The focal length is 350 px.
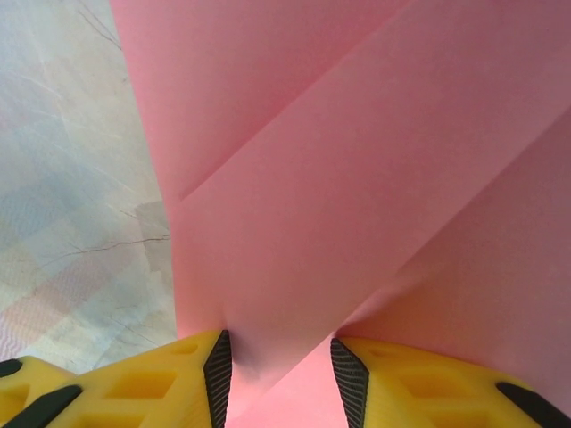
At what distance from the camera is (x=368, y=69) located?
52mm

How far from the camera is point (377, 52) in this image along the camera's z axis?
0.050 meters

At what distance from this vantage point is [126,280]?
0.129m

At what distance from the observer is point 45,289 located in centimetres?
17.9

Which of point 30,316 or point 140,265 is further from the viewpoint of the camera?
point 30,316

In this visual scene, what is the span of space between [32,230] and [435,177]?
15.7cm

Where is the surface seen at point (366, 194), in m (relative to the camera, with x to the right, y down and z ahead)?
(0.015, -0.004, 0.063)

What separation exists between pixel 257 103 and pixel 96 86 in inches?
1.70

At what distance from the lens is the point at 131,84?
7.5 cm

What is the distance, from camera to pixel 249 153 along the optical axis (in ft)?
0.227

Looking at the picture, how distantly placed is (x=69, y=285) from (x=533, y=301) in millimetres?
175

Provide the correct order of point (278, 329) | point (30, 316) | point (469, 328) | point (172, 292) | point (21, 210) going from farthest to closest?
point (30, 316) > point (21, 210) > point (172, 292) > point (278, 329) > point (469, 328)

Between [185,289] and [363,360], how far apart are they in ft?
0.178

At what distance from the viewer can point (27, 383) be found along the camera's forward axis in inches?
4.15

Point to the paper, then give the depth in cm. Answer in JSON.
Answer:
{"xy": [357, 178], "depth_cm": 6.2}

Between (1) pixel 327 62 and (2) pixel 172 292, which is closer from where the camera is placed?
(1) pixel 327 62

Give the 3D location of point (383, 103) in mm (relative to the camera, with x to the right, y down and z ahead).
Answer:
(16, -17, 53)

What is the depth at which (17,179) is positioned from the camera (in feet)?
0.414
